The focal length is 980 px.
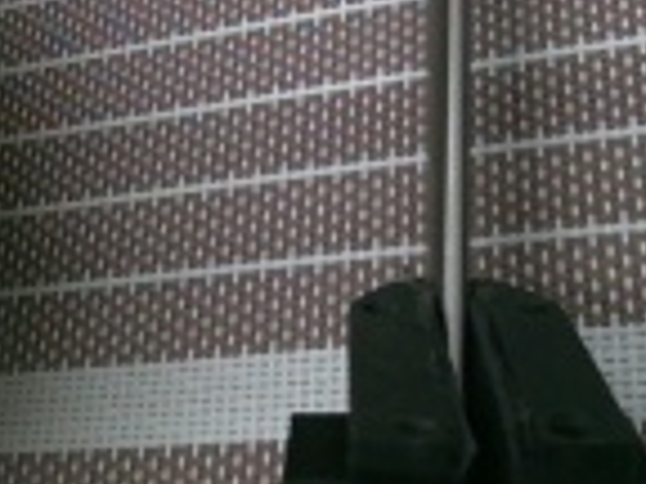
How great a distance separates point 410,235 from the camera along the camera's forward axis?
0.123 metres

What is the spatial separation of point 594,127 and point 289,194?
0.040 m

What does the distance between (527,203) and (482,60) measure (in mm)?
23

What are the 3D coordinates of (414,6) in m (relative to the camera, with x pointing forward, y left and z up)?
(0.137, -0.013, 0.032)

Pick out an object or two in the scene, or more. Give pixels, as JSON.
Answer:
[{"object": "thin metal utensil", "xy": [446, 29]}]

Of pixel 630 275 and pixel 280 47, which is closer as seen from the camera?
pixel 630 275

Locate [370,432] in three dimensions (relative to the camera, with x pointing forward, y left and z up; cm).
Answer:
(7.5, -0.4, -1.5)

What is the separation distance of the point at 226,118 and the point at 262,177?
1.2 cm

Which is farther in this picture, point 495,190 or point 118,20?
point 118,20

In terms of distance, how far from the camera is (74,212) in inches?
5.63

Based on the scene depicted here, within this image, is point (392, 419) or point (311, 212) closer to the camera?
point (392, 419)

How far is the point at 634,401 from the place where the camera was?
0.347 ft

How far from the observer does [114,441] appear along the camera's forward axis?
0.126m

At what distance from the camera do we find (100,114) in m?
0.148

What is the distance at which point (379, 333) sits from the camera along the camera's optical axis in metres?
0.090

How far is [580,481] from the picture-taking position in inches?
2.80

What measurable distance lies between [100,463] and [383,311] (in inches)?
2.03

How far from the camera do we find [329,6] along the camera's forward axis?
142 millimetres
